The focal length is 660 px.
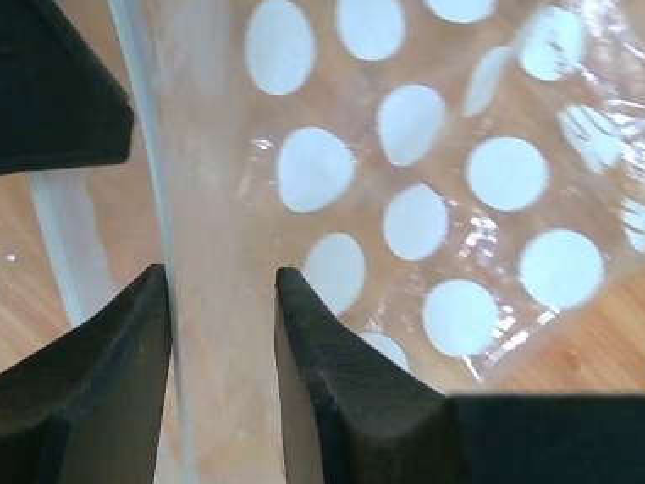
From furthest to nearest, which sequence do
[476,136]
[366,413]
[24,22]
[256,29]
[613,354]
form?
[613,354] > [476,136] > [256,29] > [24,22] > [366,413]

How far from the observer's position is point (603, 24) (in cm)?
29.9

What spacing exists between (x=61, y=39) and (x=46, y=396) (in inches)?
2.80

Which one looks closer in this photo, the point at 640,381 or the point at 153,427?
the point at 153,427

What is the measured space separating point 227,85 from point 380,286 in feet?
0.33

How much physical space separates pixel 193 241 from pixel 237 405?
0.07 metres

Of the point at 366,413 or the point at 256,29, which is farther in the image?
the point at 256,29

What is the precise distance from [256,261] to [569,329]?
14.3 cm

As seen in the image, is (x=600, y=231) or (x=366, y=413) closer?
(x=366, y=413)

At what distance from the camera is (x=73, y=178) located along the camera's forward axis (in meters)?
0.23

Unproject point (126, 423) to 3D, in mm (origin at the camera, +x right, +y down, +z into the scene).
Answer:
(-28, 26, 93)

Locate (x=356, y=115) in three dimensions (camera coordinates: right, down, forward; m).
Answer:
(0.013, -0.051, 0.266)

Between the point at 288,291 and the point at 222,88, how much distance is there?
0.15 meters

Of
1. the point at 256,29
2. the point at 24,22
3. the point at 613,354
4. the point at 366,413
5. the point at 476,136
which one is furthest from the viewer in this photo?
the point at 613,354

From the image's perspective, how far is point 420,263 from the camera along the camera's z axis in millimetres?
272

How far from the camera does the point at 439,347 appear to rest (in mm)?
275

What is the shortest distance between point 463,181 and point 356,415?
0.22m

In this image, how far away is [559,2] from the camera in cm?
29.0

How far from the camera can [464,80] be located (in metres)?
0.28

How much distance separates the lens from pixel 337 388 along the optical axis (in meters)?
0.08

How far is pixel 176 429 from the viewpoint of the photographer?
0.809 feet

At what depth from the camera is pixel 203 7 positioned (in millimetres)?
249

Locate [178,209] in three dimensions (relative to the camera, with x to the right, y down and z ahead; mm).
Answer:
(-55, -13, 247)
